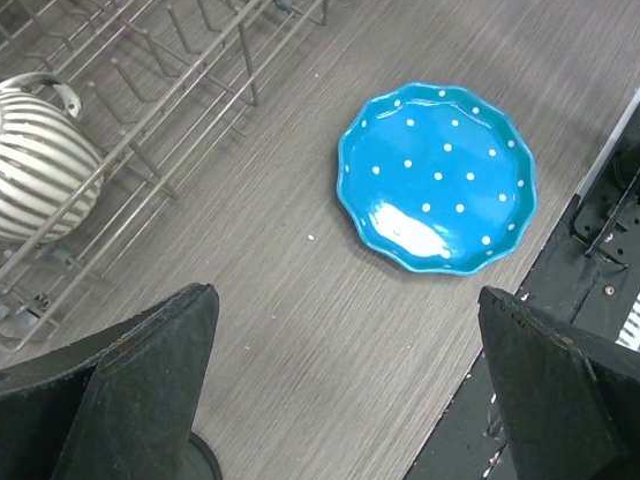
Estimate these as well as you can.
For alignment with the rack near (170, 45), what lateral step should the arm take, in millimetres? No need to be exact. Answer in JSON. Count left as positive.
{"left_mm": 182}
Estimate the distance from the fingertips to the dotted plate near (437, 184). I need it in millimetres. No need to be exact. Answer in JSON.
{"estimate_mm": 312}
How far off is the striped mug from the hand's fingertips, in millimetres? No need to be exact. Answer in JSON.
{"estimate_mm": 248}
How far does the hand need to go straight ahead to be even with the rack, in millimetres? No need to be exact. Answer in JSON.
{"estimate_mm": 358}
